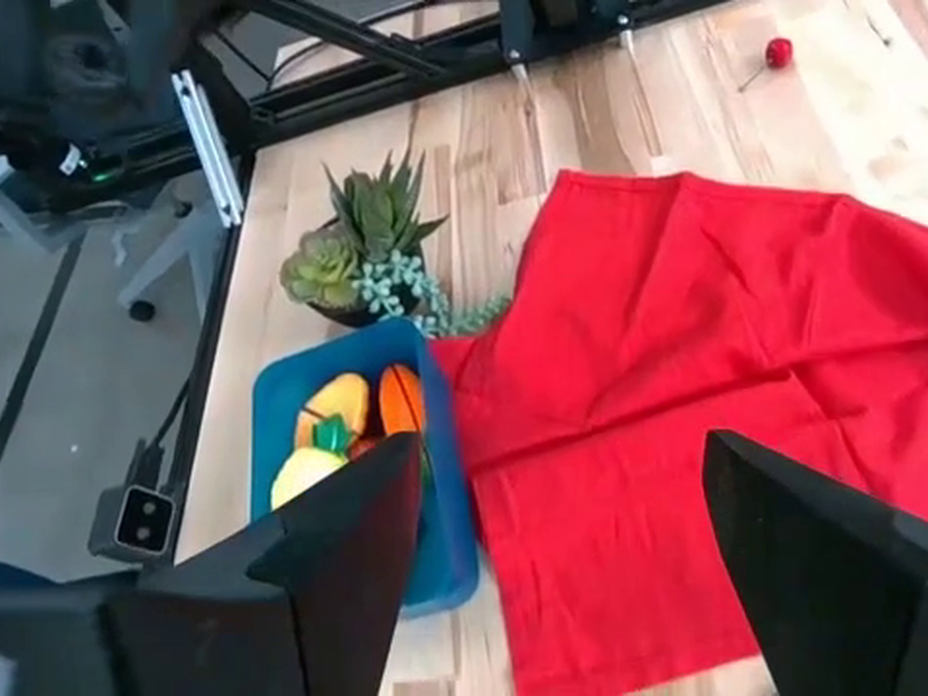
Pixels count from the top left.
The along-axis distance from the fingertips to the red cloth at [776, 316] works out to thirty centimetres.
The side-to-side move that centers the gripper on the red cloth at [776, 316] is sixteen centimetres to the right.
